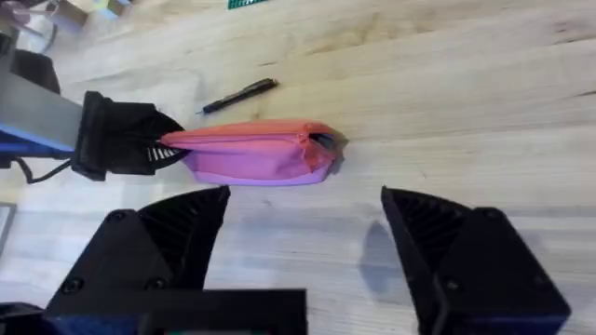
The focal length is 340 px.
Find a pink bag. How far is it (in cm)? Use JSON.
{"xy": [264, 152], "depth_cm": 39.0}
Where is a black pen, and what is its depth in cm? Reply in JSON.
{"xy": [264, 85], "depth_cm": 49.9}
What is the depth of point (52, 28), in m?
0.83
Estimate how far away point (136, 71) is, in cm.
65.3
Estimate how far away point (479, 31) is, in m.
0.40
